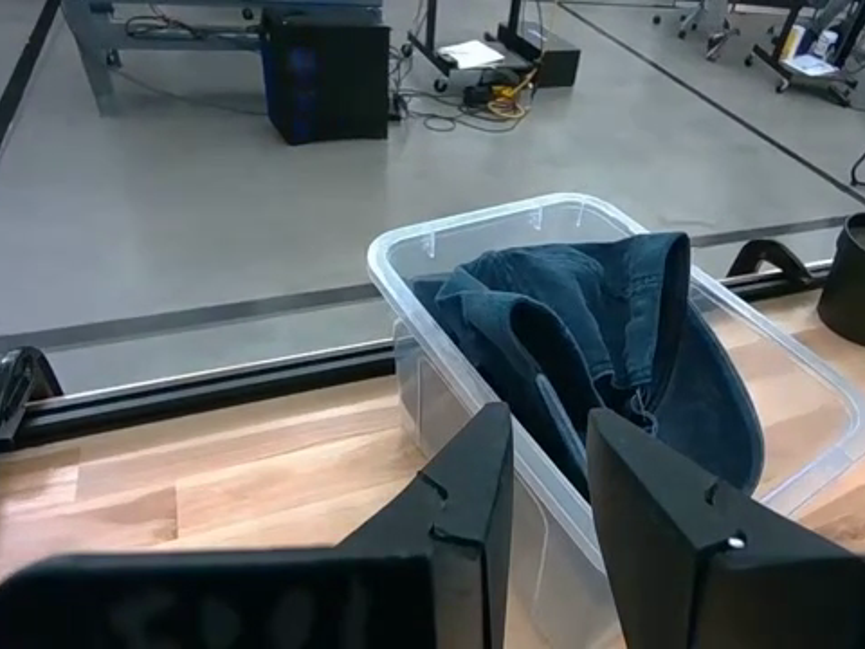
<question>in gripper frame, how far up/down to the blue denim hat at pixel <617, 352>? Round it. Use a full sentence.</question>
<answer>The TCP, moving up or down in the tool frame to center on the blue denim hat at pixel <617, 352>, needs to go 0.08 m down.</answer>
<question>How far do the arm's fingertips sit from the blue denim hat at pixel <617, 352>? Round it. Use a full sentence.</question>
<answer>The distance separating the blue denim hat at pixel <617, 352> from the fingertips is 0.25 m.</answer>
